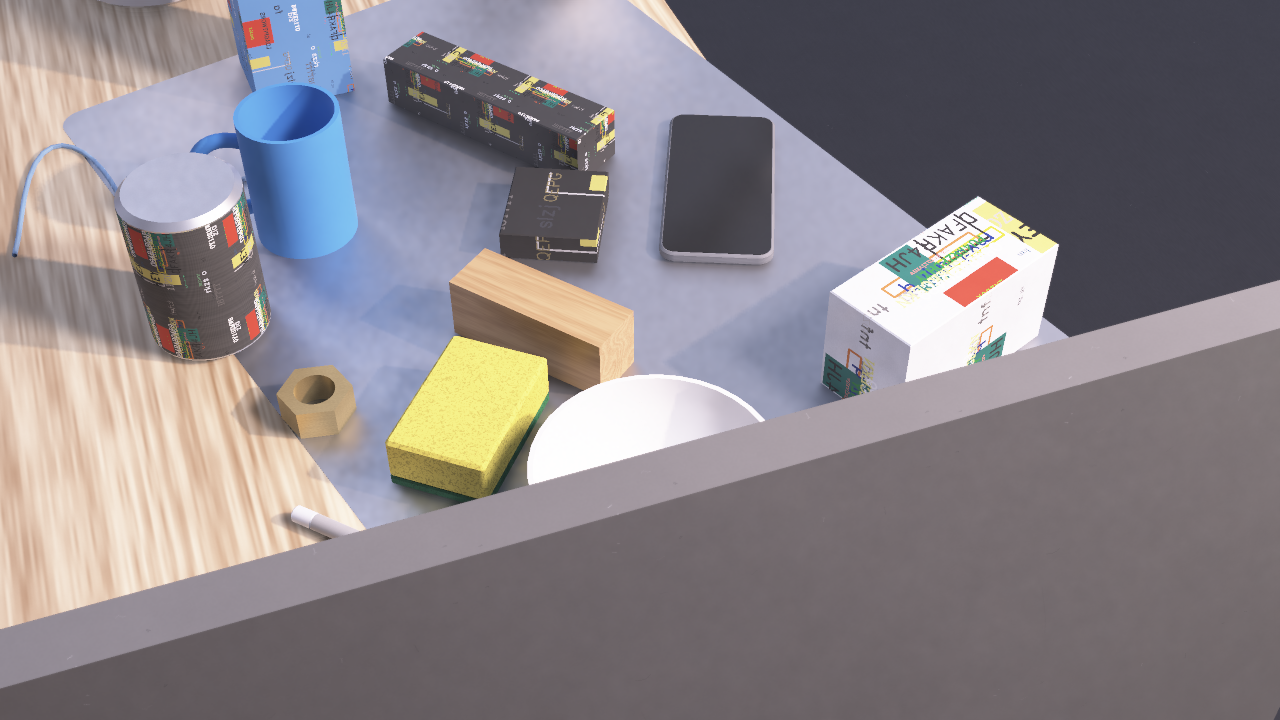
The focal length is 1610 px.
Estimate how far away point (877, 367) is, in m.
0.925
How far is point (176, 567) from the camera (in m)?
0.878
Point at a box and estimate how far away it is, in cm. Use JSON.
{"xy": [555, 214], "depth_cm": 106.1}
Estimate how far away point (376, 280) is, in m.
1.047
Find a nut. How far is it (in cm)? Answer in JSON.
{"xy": [314, 389], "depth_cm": 96.3}
